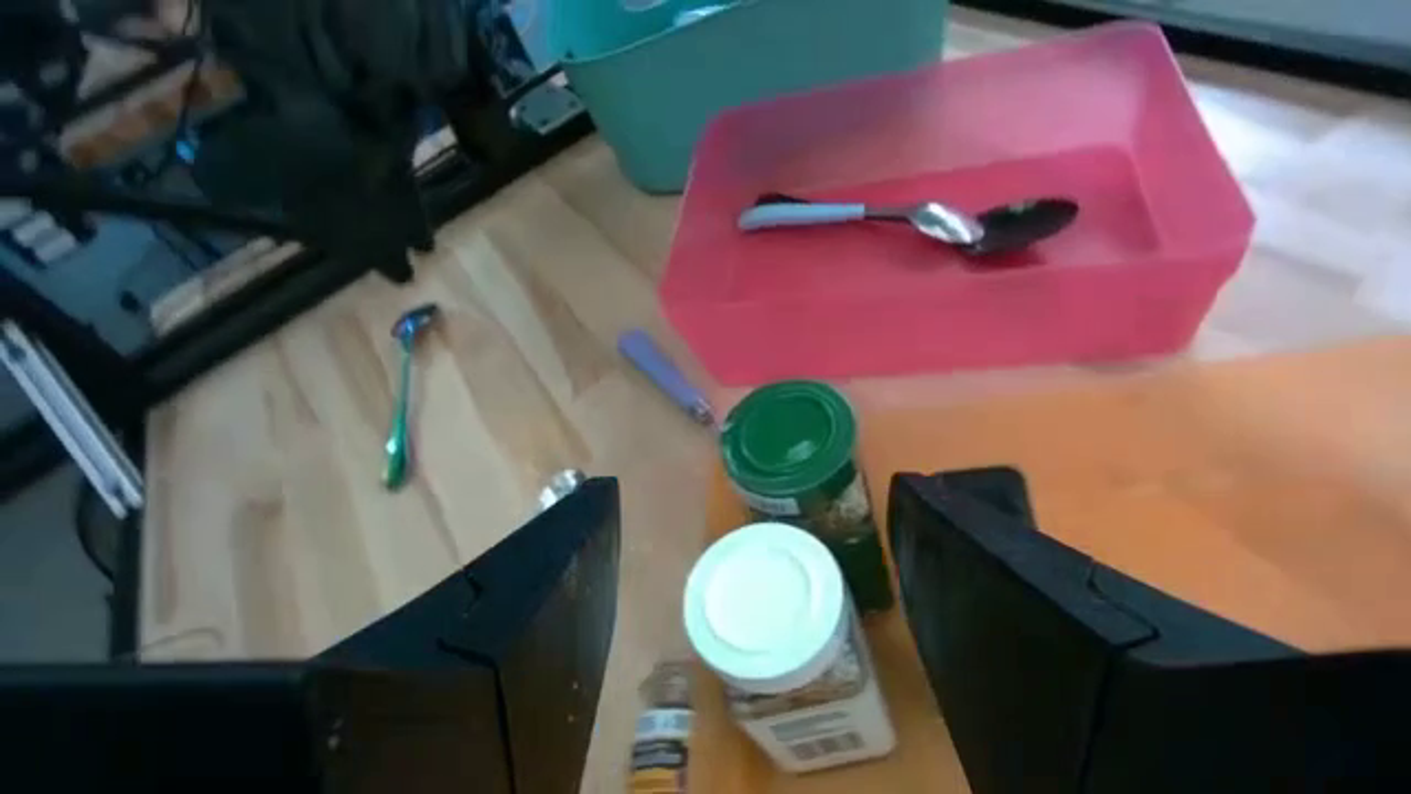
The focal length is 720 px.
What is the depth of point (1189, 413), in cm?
25.7
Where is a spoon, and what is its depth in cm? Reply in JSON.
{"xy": [413, 320], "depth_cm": 51.9}
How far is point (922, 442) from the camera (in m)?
0.272
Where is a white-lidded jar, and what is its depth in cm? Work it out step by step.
Position in the image: (772, 618)
Edge pixels: (717, 673), (859, 624)
Size in the image = √((859 − 717)² + (673 − 624)²) = 150 px
True size ≈ 4.2 cm
Depth = focal length × true size / size in the image = 720 × 4.2 / 150 = 20.2 cm
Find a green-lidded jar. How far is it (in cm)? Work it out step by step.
Position in the image: (790, 426)
Edge pixels: (753, 512), (865, 488)
Size in the image = √((865 − 753)² + (512 − 488)²) = 115 px
True size ≈ 3.7 cm
Depth = focal length × true size / size in the image = 720 × 3.7 / 115 = 23.2 cm
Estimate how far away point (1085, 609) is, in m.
0.065
